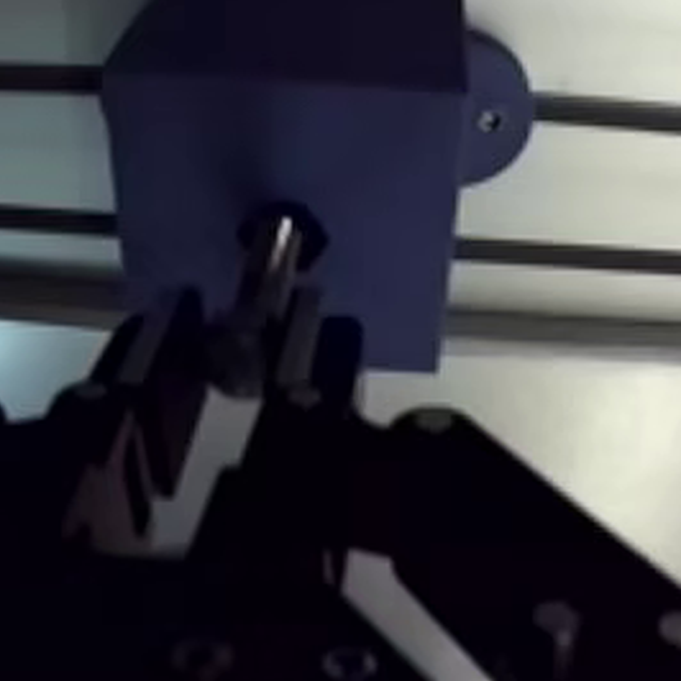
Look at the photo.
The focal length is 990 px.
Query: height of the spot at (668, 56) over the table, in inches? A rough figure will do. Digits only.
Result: 0
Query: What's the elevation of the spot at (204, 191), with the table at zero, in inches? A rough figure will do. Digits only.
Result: 3
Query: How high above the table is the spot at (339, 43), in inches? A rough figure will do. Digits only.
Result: 2
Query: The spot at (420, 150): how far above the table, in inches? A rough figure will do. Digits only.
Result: 3
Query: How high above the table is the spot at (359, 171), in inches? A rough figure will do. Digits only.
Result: 3
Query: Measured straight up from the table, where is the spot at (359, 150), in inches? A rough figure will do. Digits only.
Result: 3
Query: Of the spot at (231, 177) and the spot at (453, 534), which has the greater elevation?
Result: spot at (453, 534)
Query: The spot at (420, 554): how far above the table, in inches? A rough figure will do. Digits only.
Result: 6
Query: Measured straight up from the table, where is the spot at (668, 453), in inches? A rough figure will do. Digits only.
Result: 0
